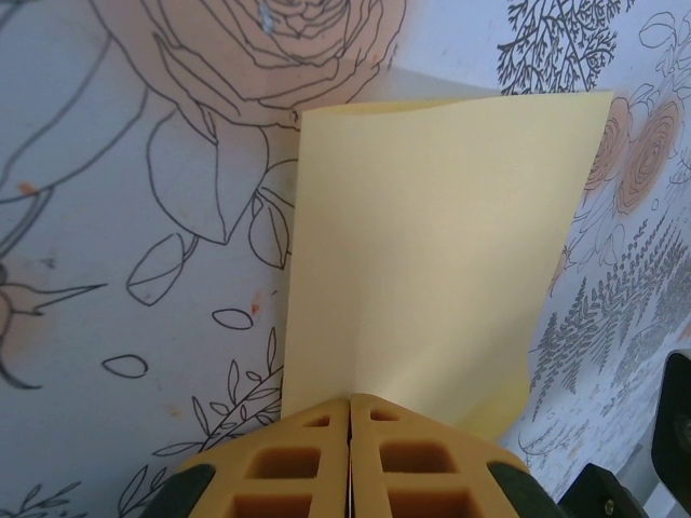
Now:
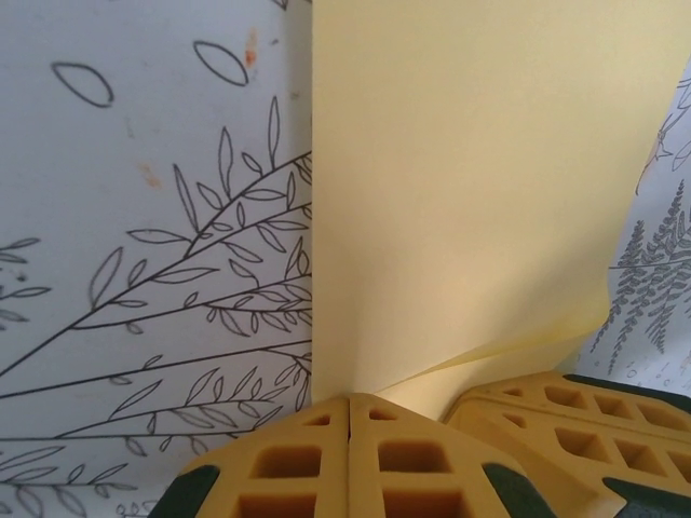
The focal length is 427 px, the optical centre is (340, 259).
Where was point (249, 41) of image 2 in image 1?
[255, 298]
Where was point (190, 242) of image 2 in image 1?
[202, 444]
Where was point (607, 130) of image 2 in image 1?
[527, 264]
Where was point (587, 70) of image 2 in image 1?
[512, 231]
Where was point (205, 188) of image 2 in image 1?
[216, 404]
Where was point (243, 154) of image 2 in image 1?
[247, 373]
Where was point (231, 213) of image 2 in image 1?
[236, 414]
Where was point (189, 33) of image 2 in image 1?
[209, 308]
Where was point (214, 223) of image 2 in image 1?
[222, 425]
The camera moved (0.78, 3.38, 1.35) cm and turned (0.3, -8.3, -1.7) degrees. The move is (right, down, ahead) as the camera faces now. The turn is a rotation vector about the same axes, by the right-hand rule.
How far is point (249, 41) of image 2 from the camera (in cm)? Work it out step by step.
In image 1: (255, 298)
Lens distortion: small
Corrected for the turn = (255, 298) rotated by (-0.3, 8.3, 1.7) degrees = (317, 298)
Shift in y = 298 - 41 = 257 px
Pixels from centre = 298 - 259 = 39 px
Depth = (focal length · move down - pixels from centre · move ahead) / shift = (427 · 3.38 - 39 · 1.35) / 257 = (1443.26 - 52.65) / 257 = 1390.61 / 257 = 5.4 cm
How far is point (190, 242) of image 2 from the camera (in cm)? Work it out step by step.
In image 1: (202, 444)
Lens distortion: small
Corrected for the turn = (202, 444) rotated by (-0.3, 8.3, 1.7) degrees = (262, 437)
Shift in y = 437 - 242 = 195 px
Pixels from centre = 437 - 259 = 178 px
Depth = (focal length · move down - pixels from centre · move ahead) / shift = (427 · 3.38 - 178 · 1.35) / 195 = (1443.26 - 240.3) / 195 = 1202.96 / 195 = 6.2 cm
